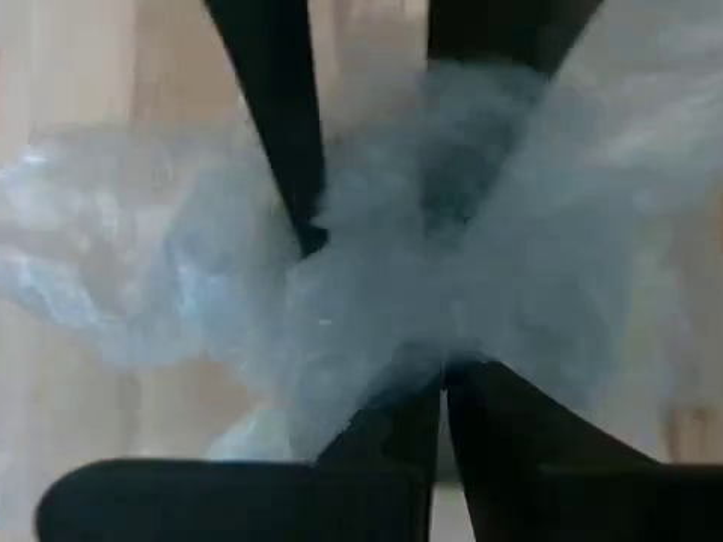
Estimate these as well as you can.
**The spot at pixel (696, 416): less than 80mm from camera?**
No

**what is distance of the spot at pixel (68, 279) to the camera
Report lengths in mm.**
About 202mm

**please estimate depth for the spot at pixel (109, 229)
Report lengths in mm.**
About 205mm

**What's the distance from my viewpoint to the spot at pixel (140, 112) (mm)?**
About 215mm

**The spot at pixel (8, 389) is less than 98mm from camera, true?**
No

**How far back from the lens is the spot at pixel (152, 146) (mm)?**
About 212mm

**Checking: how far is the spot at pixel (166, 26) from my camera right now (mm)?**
About 221mm

